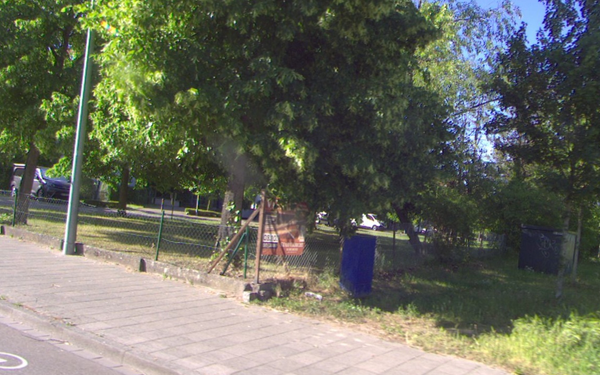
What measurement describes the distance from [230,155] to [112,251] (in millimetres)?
3335

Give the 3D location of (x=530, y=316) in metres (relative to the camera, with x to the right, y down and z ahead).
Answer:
(3.30, 1.77, 7.04)

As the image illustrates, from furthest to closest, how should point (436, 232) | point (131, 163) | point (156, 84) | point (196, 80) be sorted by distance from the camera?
point (436, 232) > point (131, 163) > point (196, 80) > point (156, 84)

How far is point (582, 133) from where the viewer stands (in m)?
9.05

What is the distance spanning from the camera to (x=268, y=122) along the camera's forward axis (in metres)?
7.40

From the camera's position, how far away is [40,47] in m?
12.2

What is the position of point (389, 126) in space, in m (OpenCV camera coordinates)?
(1.30, -0.85, 7.45)

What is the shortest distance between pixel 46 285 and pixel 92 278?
907 millimetres

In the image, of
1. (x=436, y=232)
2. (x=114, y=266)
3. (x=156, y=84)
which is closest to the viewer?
(x=156, y=84)

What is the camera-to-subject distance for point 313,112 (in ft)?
27.2

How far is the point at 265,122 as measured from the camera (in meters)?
7.85

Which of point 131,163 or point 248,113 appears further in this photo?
point 131,163

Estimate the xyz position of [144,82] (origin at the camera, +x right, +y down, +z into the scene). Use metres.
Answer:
(-1.96, -1.26, 6.97)

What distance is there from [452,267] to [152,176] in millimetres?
16601

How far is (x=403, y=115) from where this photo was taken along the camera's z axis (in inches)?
303

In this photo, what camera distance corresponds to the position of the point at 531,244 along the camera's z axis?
18.7 m

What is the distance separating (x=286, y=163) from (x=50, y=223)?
10.6 meters

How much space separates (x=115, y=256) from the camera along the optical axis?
972cm

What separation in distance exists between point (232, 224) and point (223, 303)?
1.98m

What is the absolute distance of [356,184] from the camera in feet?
26.2

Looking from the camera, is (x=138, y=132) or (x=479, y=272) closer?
(x=138, y=132)

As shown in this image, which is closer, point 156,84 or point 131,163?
point 156,84

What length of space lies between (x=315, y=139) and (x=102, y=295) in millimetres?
3710
